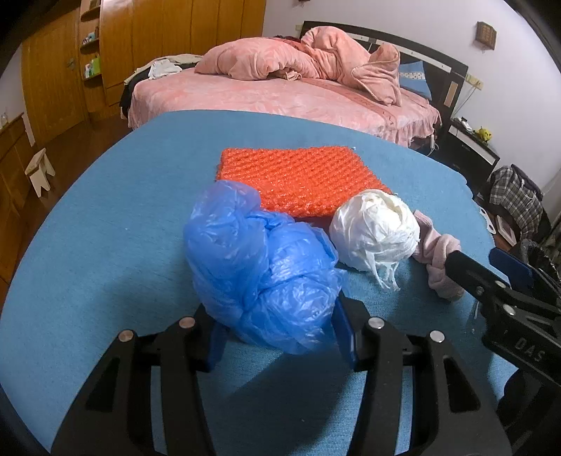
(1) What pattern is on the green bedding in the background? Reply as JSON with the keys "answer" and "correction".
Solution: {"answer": null, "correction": "The bedding in the background is pink, not green."}
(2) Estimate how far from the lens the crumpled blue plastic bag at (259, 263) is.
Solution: About 80 millimetres
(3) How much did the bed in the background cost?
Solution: The photo can't tell me what the bed cost.
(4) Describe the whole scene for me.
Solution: A black gripper reaches over a blue surface in a bedroom, where a crumpled blue bag, a textured orange-red item, a crumpled white bag and a small pinkish bundle lie close together. Behind them is a bed with rumpled pink covers and a dark headboard. There is wooden furniture on the left and a dark bedside table on the right.
